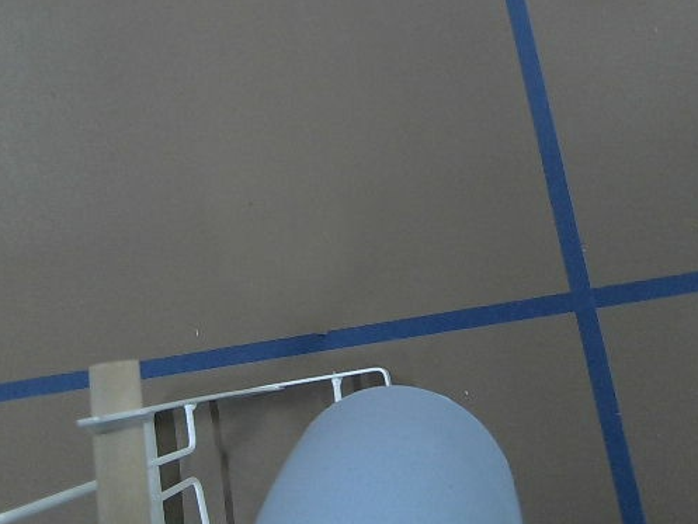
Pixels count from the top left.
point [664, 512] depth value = 31.4 cm
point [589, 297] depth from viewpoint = 33.3 cm
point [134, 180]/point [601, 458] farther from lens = point [134, 180]
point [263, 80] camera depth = 37.5 cm
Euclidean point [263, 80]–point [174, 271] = 12.1 cm
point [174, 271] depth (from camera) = 36.5 cm
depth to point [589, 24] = 35.3 cm
